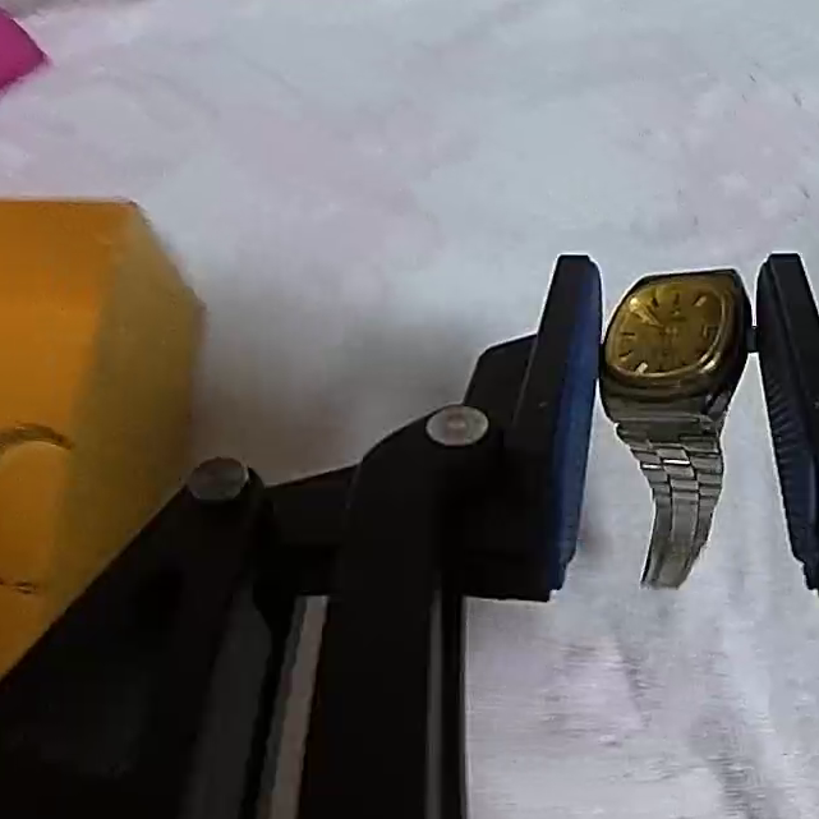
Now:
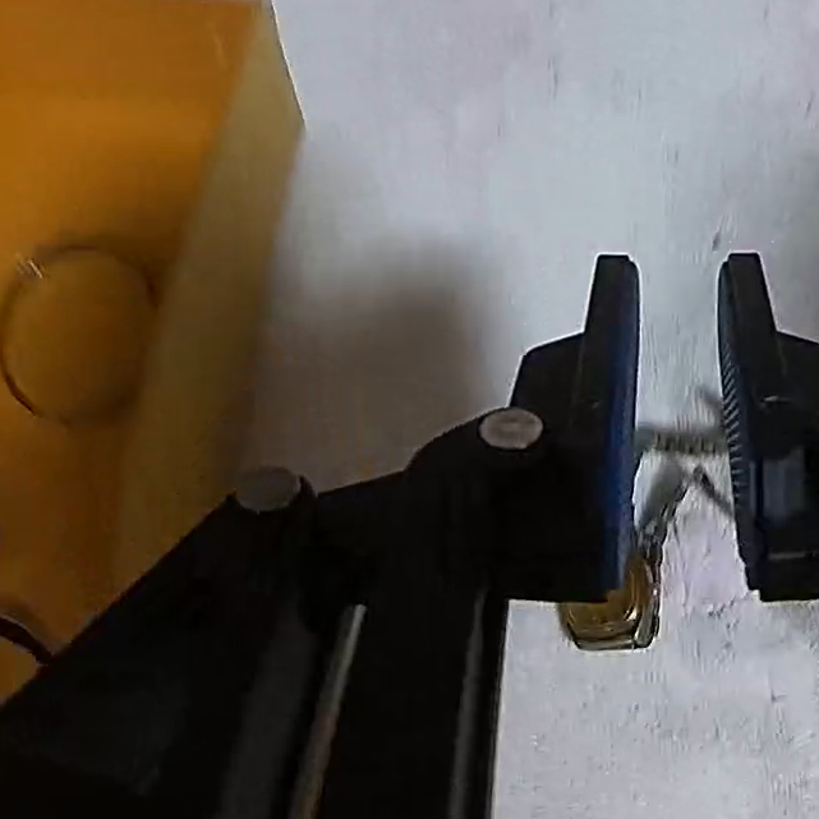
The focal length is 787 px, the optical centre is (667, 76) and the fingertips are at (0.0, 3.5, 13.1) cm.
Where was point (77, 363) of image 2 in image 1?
[29, 537]
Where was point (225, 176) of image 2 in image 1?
[121, 370]
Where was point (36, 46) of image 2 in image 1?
out of view
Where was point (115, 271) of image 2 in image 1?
[53, 454]
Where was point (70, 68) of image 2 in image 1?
out of view
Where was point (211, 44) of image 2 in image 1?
[95, 246]
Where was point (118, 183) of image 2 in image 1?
[41, 376]
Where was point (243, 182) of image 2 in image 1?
[138, 373]
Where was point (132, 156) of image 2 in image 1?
[47, 352]
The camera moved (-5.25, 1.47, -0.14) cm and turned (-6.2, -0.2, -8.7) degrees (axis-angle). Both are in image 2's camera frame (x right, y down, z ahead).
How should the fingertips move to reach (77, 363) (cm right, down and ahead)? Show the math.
Match in image 1: (29, 537)
Lens distortion: too large to triangulate
Depth by eye ≈ 17.4 cm
Right of the camera ≈ -17.7 cm
Down from the camera ≈ 8.6 cm
Offset = (right, down, depth) - fingertips = (-17.7, 8.6, 17.4) - (0.0, 3.5, 13.1) = (-17.7, 5.1, 4.3) cm
Is that point where the fingertips would close? no
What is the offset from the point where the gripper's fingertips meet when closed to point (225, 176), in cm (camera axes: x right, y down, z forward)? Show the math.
Match in image 1: (121, 370)
Lens distortion: too large to triangulate
Depth by eye ≈ 17.9 cm
Right of the camera ≈ -11.4 cm
Down from the camera ≈ 2.6 cm
Offset = (right, down, depth) - fingertips = (-11.4, 2.6, 17.9) - (0.0, 3.5, 13.1) = (-11.4, -0.9, 4.8) cm
Is that point where the fingertips would close? no
